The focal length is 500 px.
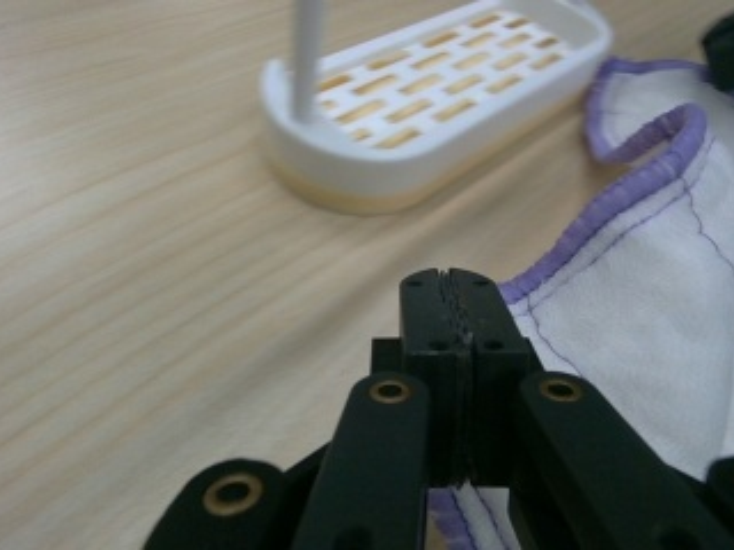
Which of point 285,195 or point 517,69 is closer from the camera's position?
point 285,195

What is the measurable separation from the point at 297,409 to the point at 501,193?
0.11m

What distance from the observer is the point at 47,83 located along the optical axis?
0.599 feet

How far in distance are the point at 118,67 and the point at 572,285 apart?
18.0 centimetres

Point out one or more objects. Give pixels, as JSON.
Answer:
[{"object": "cloth", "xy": [721, 285]}]

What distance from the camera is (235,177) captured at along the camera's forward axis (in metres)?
0.17

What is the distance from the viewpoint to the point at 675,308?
0.12 metres

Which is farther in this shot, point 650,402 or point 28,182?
point 28,182

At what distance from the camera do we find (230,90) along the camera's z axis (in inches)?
7.61

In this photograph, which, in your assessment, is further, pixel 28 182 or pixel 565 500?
pixel 28 182

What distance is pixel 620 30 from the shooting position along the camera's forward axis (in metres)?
0.27

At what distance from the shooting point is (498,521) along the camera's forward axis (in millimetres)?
92

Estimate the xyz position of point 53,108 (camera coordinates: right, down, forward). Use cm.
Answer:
(-10.5, -5.6, 17.6)

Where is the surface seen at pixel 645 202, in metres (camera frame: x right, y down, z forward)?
(0.082, -0.021, 0.141)

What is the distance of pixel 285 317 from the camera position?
0.461 ft

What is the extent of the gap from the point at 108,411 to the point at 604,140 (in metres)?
0.20

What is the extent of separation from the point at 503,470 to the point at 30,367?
113mm

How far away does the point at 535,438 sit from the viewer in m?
0.06
